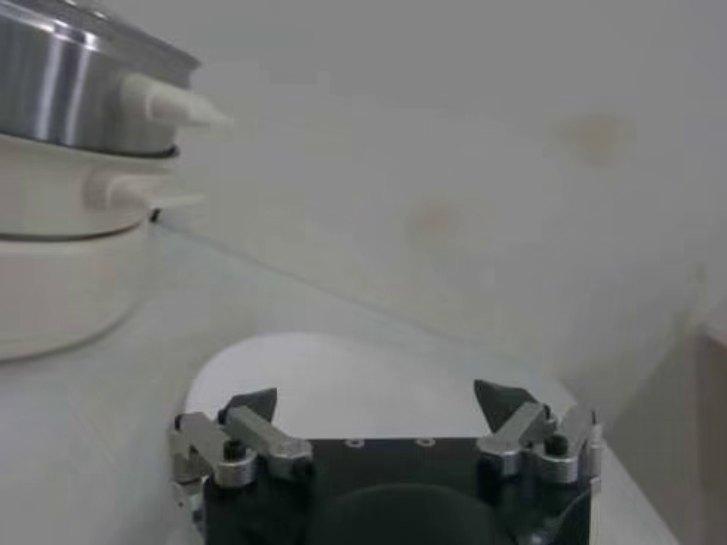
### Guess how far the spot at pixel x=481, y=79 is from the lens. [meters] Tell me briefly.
Somewhere near 0.611 metres.

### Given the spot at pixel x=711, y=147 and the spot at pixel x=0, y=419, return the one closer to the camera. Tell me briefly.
The spot at pixel x=0, y=419 sits closer.

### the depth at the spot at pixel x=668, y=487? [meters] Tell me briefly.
It's about 0.728 metres away.

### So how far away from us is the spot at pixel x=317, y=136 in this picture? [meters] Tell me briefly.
Its depth is about 0.641 metres.

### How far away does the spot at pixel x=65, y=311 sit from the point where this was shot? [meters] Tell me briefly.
It's about 0.323 metres away.

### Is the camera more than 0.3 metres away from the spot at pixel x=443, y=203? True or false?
true

